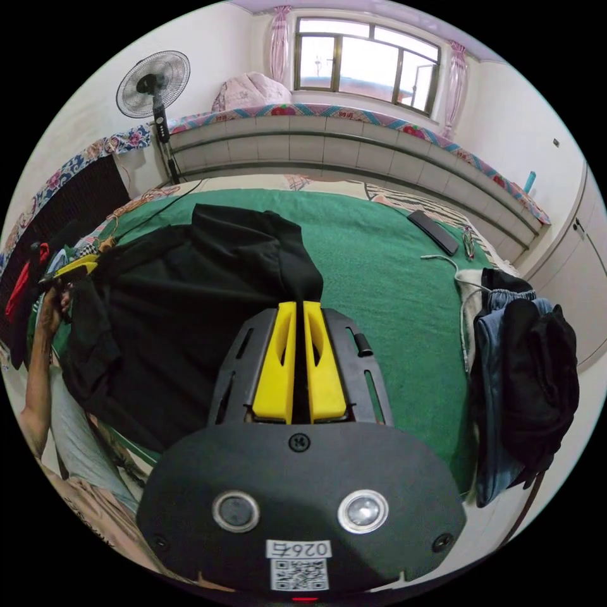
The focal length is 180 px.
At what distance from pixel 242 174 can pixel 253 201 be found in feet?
3.186

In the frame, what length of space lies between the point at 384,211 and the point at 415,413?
523mm

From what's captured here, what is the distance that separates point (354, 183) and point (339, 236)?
0.411 meters

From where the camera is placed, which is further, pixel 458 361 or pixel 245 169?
pixel 245 169

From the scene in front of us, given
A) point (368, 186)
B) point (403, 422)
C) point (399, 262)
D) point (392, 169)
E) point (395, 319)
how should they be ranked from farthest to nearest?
1. point (392, 169)
2. point (368, 186)
3. point (399, 262)
4. point (395, 319)
5. point (403, 422)

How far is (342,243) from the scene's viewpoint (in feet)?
1.257

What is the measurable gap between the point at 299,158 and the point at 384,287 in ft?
3.855

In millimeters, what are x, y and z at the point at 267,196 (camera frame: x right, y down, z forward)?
(-119, -345, 489)

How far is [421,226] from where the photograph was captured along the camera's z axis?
1.426ft

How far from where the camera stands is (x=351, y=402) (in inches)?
2.40

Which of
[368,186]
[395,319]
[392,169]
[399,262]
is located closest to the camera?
[395,319]

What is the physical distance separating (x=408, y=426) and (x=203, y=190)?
94.6cm

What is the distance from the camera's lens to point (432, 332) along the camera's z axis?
0.276m

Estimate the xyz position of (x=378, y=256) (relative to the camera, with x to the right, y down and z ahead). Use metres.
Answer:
(0.165, -0.112, 0.367)

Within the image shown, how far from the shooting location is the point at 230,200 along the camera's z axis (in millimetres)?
483

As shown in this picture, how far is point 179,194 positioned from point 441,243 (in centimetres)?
102.4

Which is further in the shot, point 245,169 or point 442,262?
point 245,169

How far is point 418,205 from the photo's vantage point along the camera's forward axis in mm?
557

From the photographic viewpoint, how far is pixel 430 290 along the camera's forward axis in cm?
32.5

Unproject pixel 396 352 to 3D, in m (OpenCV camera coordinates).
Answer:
(0.148, 0.073, 0.256)

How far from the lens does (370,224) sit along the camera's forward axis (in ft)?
1.399

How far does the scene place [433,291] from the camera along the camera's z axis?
1.066 ft

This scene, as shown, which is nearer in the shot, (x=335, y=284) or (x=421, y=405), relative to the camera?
(x=421, y=405)
